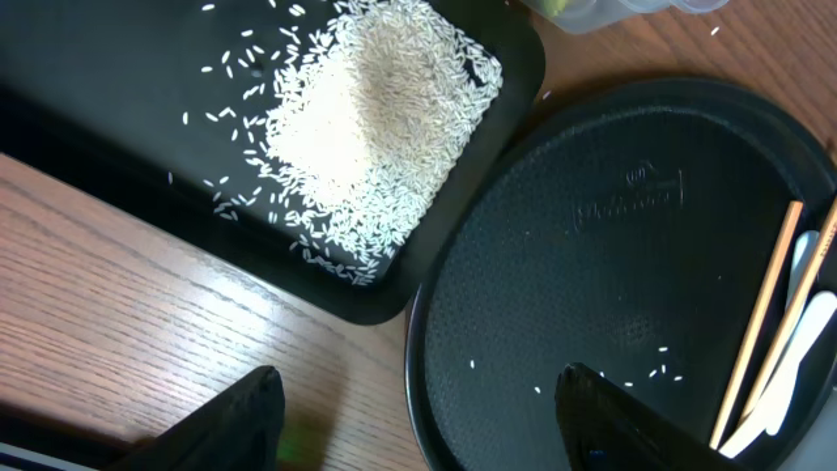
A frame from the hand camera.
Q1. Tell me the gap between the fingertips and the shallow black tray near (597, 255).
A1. 240mm

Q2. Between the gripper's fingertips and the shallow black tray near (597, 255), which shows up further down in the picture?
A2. the gripper's fingertips

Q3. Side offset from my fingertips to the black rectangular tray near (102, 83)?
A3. 168mm to the left

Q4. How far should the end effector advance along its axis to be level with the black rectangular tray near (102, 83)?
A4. 164mm

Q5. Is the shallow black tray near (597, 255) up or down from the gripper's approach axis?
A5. down

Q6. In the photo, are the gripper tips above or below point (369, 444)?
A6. above

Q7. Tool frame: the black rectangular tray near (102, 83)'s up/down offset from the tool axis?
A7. 47mm up

